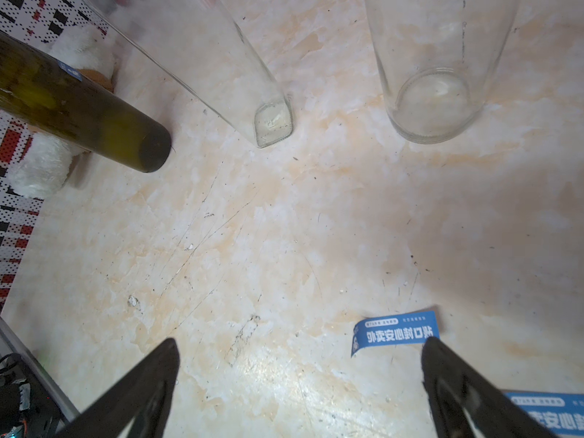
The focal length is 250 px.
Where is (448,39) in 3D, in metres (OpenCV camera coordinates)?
(0.079, -0.085, 0.123)

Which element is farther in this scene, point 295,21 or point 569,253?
point 295,21

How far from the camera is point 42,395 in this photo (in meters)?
0.382

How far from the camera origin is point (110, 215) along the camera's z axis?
421 millimetres

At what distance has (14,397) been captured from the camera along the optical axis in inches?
15.09

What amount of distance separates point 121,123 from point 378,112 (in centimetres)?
32.1

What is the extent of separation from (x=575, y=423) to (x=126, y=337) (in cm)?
44.1

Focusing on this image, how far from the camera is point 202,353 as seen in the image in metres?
0.277

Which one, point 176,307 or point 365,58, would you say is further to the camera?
point 176,307

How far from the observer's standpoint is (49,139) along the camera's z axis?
0.429 metres

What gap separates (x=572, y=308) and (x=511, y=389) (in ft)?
0.206

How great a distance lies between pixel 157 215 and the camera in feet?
1.198

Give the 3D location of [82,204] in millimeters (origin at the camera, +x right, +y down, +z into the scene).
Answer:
(-403, -25, 474)

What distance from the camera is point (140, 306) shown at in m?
0.339

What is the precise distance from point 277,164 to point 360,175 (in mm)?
98

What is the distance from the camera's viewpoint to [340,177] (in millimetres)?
248

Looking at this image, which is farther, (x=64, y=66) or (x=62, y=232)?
(x=62, y=232)

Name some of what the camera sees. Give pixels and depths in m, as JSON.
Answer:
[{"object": "small blue label", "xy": [70, 72], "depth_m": 0.275}]
